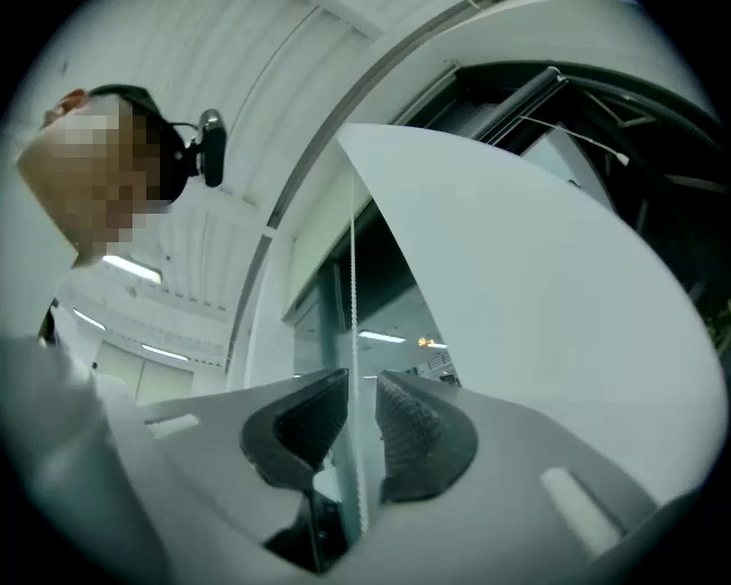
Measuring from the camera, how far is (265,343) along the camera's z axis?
691 millimetres

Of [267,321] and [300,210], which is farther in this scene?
[300,210]

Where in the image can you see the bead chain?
[353,286]

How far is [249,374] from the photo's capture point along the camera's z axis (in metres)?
0.593

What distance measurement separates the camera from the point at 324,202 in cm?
90.1

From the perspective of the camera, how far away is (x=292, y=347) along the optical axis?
2.479ft

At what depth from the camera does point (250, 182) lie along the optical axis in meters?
1.052

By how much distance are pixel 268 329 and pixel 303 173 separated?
1049 millimetres

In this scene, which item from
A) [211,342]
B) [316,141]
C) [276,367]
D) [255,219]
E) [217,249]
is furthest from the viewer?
[211,342]

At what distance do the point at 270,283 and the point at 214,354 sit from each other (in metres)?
3.582

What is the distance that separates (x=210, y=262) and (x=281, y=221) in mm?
1143

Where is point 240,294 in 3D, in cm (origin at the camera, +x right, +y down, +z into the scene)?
(-138.8, 6.8, 165.9)

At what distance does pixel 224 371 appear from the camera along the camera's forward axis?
3.640 metres

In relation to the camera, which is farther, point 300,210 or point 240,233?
point 240,233

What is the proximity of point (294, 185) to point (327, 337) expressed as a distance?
1.089 m

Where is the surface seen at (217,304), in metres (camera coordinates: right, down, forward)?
(-2.092, 0.232, 1.984)

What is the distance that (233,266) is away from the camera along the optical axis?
159.5cm

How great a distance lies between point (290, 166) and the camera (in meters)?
0.913
